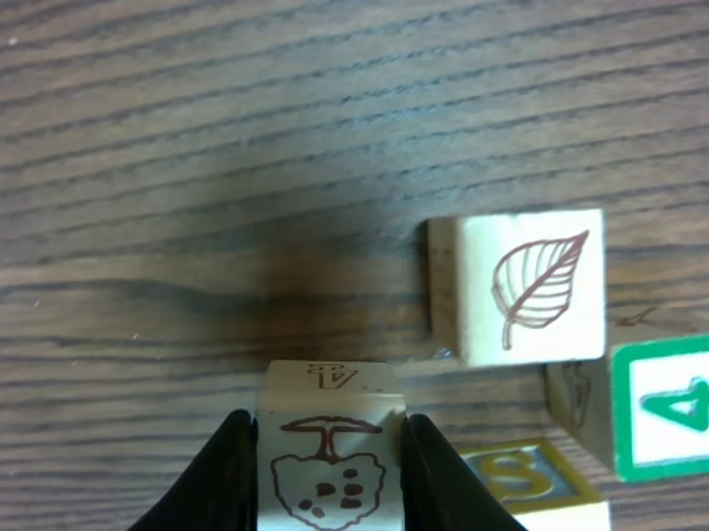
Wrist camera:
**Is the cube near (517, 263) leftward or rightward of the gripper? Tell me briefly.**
Right!

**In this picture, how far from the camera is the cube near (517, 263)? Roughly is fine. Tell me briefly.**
Its depth is about 4 inches.

